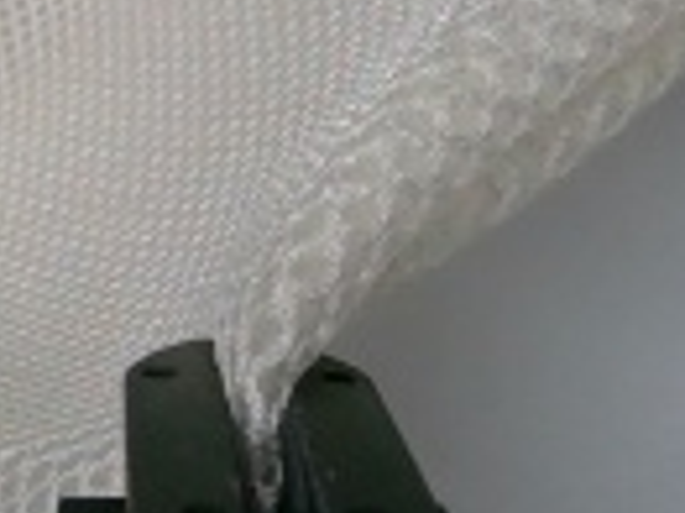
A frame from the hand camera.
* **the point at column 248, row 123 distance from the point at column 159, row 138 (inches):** 0.6
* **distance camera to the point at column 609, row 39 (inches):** 4.9
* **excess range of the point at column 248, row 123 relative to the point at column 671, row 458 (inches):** 1.3
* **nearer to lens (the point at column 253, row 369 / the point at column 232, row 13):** point at column 253, row 369
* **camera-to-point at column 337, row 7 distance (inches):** 8.0
